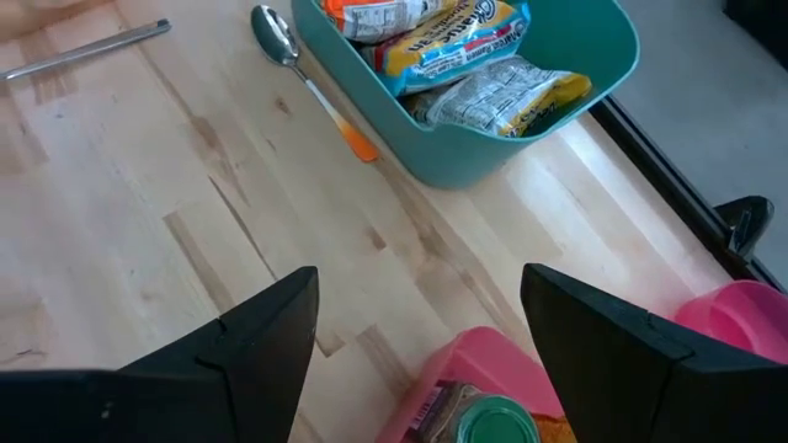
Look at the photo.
In the gripper's frame, what is the left/right and up/down move toward the spoon seen at (x=308, y=80)? Answer in cm. A rough figure will do. -> 9 cm left, 5 cm up.
gripper pushed 39 cm where it points... still short of the spoon seen at (x=308, y=80)? -> No.
